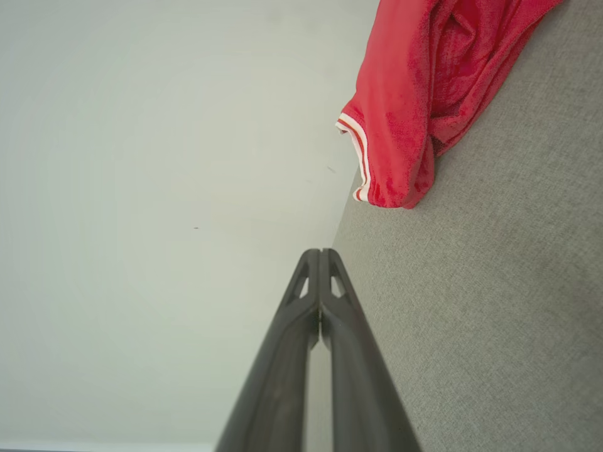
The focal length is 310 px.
Pixel column 453, row 369 appears at a camera distance of 7 in.
In the real scene, pixel column 54, row 346 and pixel column 180, row 258 are separated by 16 in, point to point.
Pixel column 54, row 346 lies at roughly 30 in from the camera.
Pixel column 156, row 172 lies at roughly 22 in from the camera.
The image puts pixel column 599, row 191 at a depth of 4 in.
The z-distance from the camera to pixel column 180, row 258 is 25 in.
Between pixel column 156, row 172 and pixel column 401, row 127, the distance is 20 in.
Comparing how far pixel column 401, row 127 and pixel column 528, row 166 are from the camera, the nearer is pixel column 528, row 166.
